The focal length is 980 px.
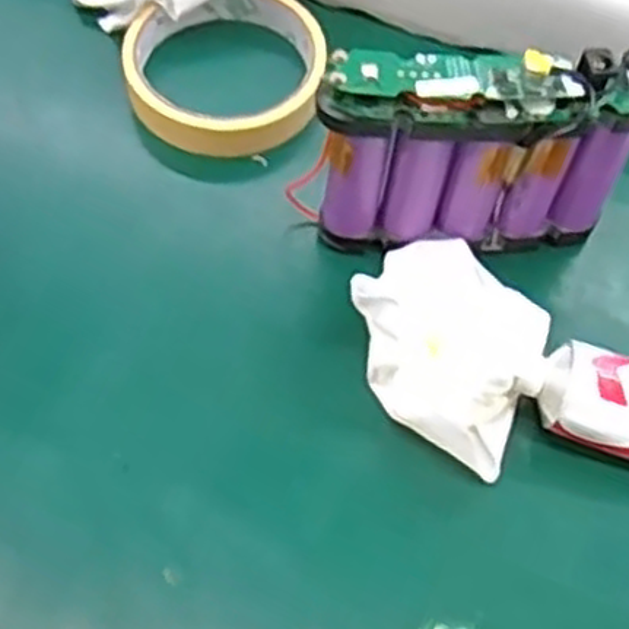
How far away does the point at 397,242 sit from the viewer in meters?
0.38

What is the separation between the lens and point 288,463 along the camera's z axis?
0.35 meters

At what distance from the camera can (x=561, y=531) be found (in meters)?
0.34

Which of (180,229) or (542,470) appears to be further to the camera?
(180,229)

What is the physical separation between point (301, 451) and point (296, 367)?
0.109 ft

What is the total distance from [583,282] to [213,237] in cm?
14.7

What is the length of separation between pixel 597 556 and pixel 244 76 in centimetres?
26.2

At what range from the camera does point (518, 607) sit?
12.91 inches

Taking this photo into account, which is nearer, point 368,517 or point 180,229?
point 368,517

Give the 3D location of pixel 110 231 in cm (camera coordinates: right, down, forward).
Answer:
(-8.5, -3.4, 40.1)

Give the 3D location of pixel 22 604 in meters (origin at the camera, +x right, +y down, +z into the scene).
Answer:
(-0.093, 0.091, 0.316)

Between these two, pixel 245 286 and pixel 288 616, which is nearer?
pixel 288 616

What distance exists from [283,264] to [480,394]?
9.8 centimetres

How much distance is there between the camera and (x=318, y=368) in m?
0.37

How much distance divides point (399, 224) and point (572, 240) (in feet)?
0.23

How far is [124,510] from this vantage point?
0.34 meters

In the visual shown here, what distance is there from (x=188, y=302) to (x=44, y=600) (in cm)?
12.1

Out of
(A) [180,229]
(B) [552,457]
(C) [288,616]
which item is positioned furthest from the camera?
(A) [180,229]

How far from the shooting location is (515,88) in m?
0.32

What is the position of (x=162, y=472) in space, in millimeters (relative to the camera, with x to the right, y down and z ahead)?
(-53, 55, 347)

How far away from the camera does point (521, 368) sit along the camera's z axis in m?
0.34

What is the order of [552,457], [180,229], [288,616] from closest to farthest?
[288,616], [552,457], [180,229]

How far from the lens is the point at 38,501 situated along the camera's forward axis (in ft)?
1.12
